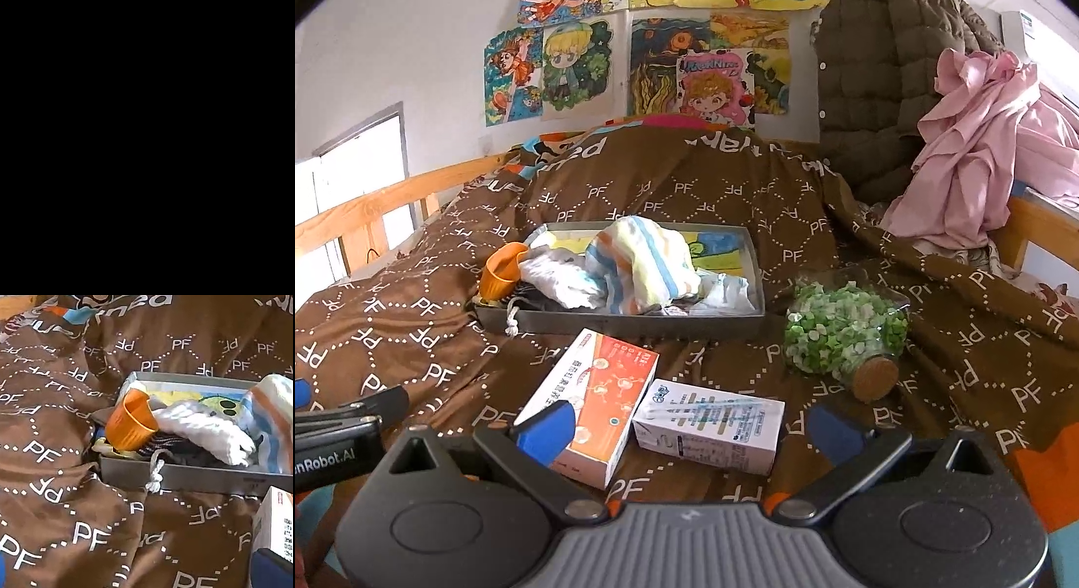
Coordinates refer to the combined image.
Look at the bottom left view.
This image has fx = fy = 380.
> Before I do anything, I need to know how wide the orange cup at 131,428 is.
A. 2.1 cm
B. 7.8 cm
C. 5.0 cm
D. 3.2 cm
C
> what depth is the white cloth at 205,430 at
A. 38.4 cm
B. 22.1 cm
A
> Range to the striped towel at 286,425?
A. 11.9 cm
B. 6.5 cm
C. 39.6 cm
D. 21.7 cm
C
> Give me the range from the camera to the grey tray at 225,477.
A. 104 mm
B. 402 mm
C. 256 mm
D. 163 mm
B
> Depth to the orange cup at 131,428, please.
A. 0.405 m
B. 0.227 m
A
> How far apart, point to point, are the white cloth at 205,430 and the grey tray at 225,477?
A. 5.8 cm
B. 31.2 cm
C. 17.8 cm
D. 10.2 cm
A
